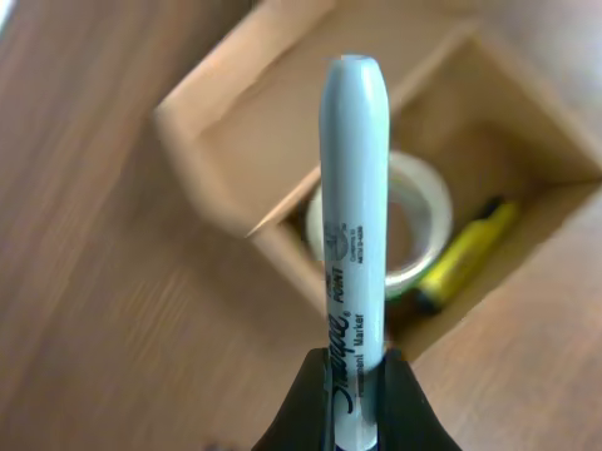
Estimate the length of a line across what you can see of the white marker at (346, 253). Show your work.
Actual size ≈ 1.2 cm
Edges: (325, 253), (384, 253)
Apparent size = 384 − 325 = 59 px
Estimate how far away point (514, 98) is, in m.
0.280
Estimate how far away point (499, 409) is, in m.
0.364
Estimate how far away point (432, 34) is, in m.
0.262
